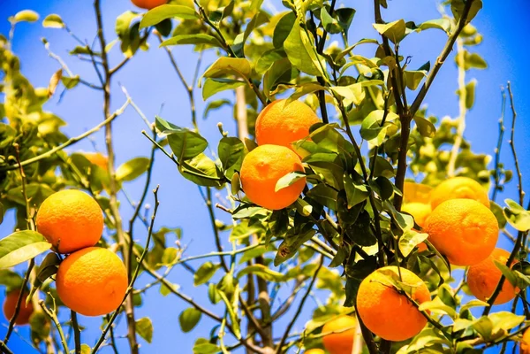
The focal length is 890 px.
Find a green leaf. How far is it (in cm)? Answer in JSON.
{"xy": [192, 40], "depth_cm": 105.7}
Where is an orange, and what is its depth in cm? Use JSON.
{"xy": [391, 303], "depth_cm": 90.5}
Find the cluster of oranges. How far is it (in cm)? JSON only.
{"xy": [276, 154], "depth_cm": 93.7}
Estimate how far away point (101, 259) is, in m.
1.030
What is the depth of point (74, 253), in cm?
104.5
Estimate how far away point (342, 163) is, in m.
0.952
